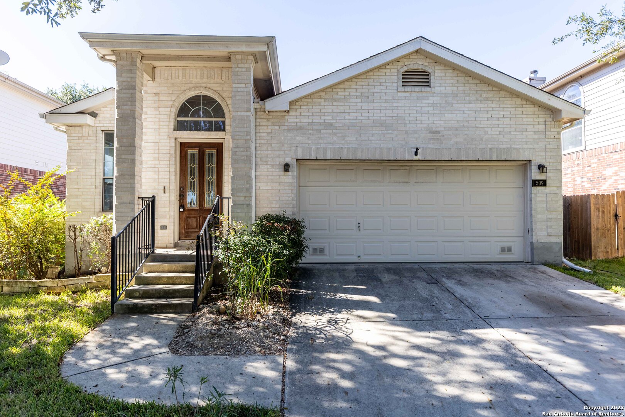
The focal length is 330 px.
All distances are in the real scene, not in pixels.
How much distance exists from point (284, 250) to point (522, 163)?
6.35 m

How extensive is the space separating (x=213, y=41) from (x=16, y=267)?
5964 mm

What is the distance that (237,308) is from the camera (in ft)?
15.3

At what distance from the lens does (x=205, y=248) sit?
541 cm

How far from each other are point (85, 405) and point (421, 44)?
8.46 m

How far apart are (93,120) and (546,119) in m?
10.6

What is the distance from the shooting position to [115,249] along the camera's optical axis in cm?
492

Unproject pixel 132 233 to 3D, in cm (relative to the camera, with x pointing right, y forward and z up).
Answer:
(-308, 559, -43)

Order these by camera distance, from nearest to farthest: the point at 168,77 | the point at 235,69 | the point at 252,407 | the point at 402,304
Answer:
the point at 252,407 → the point at 402,304 → the point at 235,69 → the point at 168,77

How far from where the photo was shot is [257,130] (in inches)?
294

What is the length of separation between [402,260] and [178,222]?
5.38m

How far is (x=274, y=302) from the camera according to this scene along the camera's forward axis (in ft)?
17.1

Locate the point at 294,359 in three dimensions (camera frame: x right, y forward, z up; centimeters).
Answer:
(-20, 357, -165)

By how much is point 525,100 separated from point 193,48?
7485 mm

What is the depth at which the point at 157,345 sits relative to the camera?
387 centimetres

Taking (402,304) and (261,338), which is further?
(402,304)

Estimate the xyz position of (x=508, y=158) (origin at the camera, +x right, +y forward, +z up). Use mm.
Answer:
(4592, 7629, 1179)

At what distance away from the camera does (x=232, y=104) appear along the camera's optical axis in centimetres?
629

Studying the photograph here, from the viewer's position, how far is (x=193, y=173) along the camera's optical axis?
770cm

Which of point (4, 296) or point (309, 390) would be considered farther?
point (4, 296)

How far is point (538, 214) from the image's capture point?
771 centimetres

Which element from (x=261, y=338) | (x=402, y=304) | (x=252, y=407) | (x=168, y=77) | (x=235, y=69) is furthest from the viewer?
(x=168, y=77)

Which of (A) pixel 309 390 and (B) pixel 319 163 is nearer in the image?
(A) pixel 309 390
